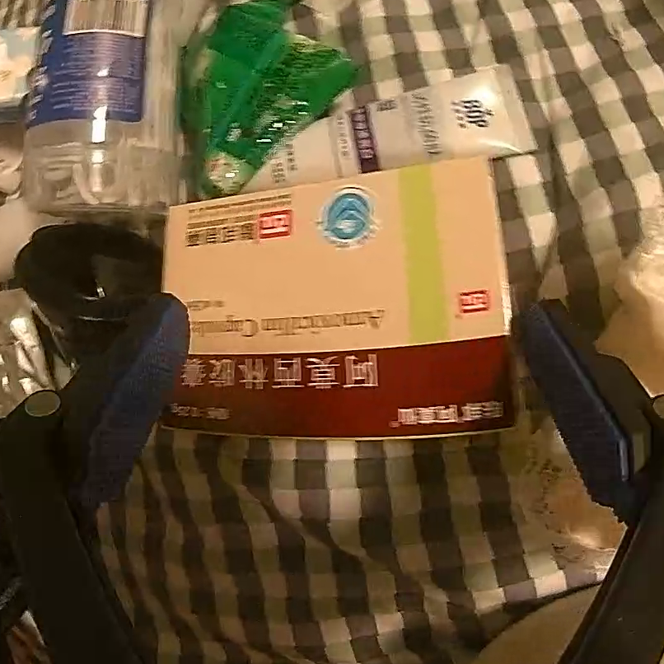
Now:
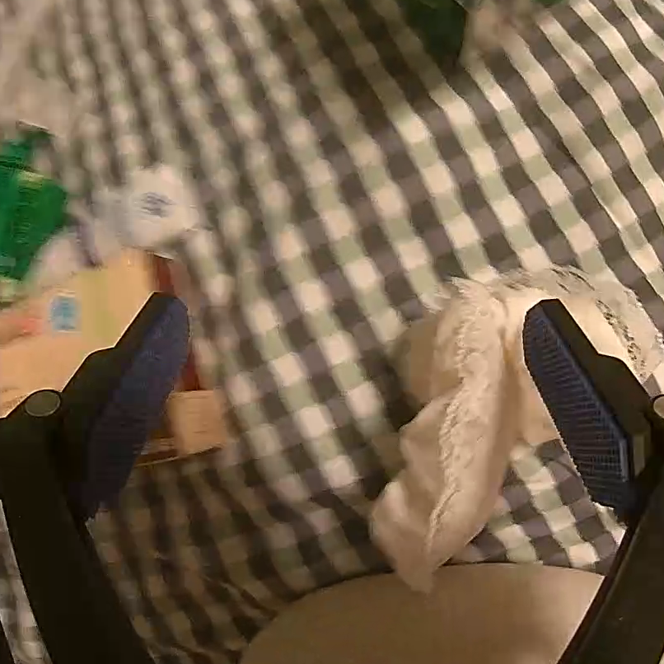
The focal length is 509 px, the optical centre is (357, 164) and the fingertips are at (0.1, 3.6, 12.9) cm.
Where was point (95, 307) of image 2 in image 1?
[407, 219]
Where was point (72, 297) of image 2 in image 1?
[370, 199]
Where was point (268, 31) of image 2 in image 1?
out of view
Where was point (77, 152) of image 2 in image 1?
[349, 36]
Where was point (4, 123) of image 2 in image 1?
out of view
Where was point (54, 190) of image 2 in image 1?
[343, 62]
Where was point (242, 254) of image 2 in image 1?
[593, 193]
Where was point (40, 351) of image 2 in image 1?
[297, 262]
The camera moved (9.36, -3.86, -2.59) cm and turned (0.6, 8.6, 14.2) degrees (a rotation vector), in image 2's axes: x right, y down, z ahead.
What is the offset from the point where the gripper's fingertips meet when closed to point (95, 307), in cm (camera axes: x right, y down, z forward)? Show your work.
Match in image 1: (407, 219)
Lens distortion: too large to triangulate
Depth by eye ≈ 16.4 cm
Right of the camera ≈ -9.6 cm
Down from the camera ≈ 5.3 cm
From the fingertips = (right, down, depth) − fingertips = (-9.6, 5.3, 16.4) − (0.1, 3.6, 12.9) = (-9.7, 1.7, 3.5) cm
Is that point where the fingertips would close? no
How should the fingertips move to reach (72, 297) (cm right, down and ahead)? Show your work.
Match in image 1: (370, 199)
Lens distortion: too large to triangulate
Depth by eye ≈ 16.7 cm
Right of the camera ≈ -10.8 cm
Down from the camera ≈ 5.1 cm
From the fingertips = (right, down, depth) − fingertips = (-10.8, 5.1, 16.7) − (0.1, 3.6, 12.9) = (-10.9, 1.5, 3.8) cm
Is that point where the fingertips would close? no
